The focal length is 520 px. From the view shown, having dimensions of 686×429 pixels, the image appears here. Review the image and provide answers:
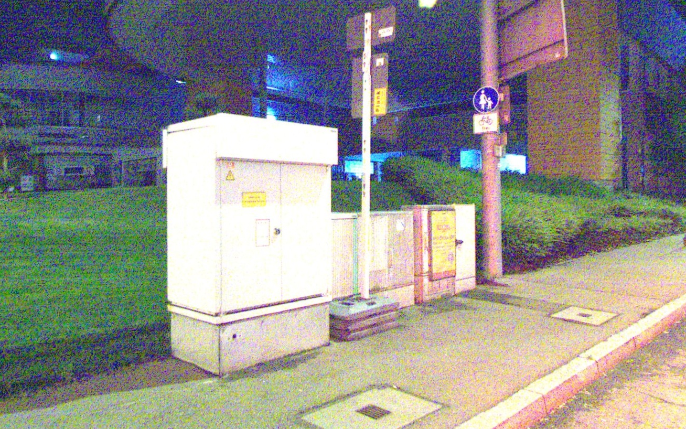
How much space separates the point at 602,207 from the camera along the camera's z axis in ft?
53.3

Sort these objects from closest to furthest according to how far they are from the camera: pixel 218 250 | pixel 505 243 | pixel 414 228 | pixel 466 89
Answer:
pixel 218 250
pixel 414 228
pixel 505 243
pixel 466 89

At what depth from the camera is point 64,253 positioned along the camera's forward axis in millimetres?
6159

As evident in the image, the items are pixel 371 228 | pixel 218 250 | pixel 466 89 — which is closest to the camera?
pixel 218 250

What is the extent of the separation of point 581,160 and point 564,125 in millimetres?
1795

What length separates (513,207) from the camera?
34.0 feet

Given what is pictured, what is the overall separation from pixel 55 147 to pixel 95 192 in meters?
50.2

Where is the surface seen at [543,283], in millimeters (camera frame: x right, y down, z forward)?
(2891, 966, 8135)

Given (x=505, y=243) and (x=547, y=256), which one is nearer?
(x=505, y=243)

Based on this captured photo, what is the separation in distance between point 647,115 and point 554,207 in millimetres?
30617

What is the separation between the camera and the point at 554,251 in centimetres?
1155

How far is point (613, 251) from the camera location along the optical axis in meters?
12.6

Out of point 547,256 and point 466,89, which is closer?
point 547,256

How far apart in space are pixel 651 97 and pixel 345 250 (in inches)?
1536

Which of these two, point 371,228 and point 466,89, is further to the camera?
point 466,89

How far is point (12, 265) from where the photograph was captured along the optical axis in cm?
537

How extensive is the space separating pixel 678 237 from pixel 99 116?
2219 inches

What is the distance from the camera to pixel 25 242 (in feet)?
20.5

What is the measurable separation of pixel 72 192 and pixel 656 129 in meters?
39.2

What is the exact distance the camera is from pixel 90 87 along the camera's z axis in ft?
152

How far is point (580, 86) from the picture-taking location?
84.9 ft

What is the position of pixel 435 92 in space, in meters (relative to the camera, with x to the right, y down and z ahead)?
(9.11, -11.76, 53.25)

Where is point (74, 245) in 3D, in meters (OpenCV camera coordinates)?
(-3.59, 0.41, 6.60)
